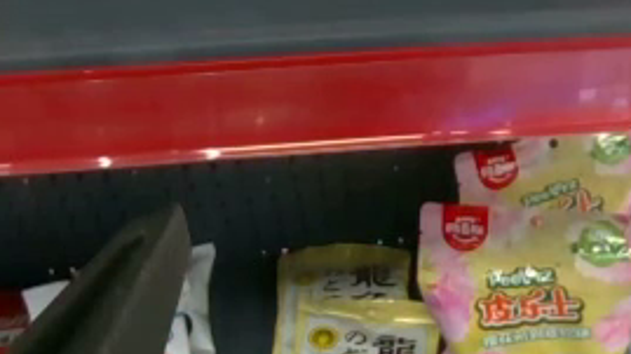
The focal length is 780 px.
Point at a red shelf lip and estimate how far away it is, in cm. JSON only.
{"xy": [38, 120], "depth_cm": 30.6}
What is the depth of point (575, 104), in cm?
32.8
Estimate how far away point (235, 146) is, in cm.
31.6
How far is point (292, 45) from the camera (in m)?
0.314
